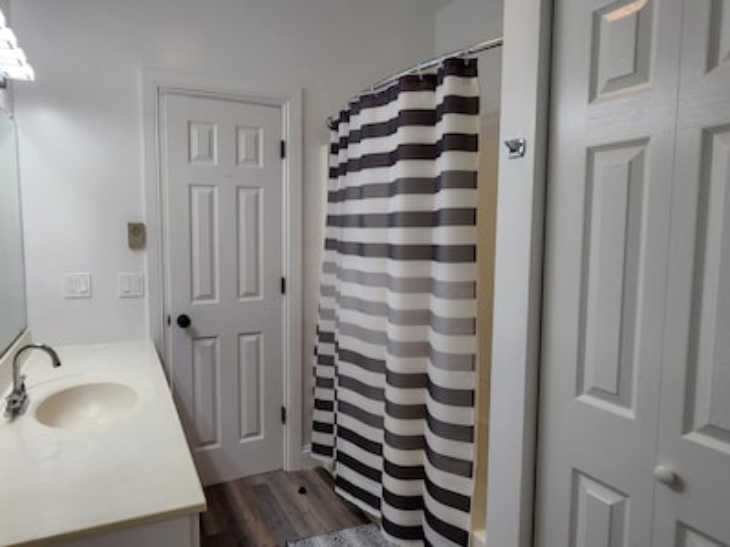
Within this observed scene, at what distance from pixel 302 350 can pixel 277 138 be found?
111 cm

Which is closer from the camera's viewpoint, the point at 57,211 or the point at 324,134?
the point at 57,211

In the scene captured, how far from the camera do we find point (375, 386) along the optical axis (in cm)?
190

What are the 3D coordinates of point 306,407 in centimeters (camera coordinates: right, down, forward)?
(-33, 73, 244)

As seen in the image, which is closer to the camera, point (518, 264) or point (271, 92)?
point (518, 264)

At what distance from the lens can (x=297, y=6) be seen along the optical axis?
224 cm

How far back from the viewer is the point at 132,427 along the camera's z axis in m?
1.18

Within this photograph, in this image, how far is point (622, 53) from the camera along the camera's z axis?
1.04m

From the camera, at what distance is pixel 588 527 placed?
3.81ft

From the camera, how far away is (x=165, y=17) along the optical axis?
6.41 feet

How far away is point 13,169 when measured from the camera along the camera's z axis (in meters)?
1.68

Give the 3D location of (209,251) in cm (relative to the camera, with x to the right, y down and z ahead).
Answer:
(-77, -11, 213)

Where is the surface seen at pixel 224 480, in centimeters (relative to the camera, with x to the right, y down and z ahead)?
(-74, 107, 226)

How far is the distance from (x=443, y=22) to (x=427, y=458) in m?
2.26

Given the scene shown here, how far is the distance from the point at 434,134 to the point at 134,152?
4.33 ft

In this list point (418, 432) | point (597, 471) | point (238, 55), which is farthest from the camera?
point (238, 55)

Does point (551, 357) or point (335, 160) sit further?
point (335, 160)

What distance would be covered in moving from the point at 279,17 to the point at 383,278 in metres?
1.43

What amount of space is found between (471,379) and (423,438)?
1.15 feet

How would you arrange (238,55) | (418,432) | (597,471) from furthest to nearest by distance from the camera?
(238,55)
(418,432)
(597,471)

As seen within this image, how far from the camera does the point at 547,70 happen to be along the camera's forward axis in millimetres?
1188

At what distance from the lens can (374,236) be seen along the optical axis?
6.09 ft

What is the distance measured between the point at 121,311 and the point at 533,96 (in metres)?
1.84
